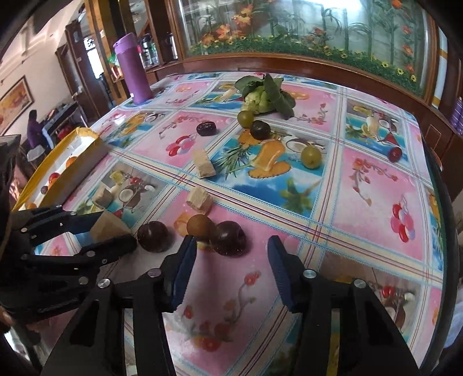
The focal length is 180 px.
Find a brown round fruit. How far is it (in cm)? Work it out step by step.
Pixel: (229, 237)
Endpoints: (211, 236), (246, 240)
Span in pixels = sqrt((246 - 211)**2 + (240 - 236)**2) = 35 px
Real span ~ 2.5 cm
Distance = focal length * real span / span in pixels = 180 * 2.5 / 35 = 12.9 cm
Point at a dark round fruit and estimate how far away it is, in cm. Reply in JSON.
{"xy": [153, 237], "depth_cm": 12.9}
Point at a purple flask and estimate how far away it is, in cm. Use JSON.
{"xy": [132, 65], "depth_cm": 33.4}
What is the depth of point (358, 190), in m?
0.15
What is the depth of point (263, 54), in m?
0.84
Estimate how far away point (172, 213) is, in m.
0.16
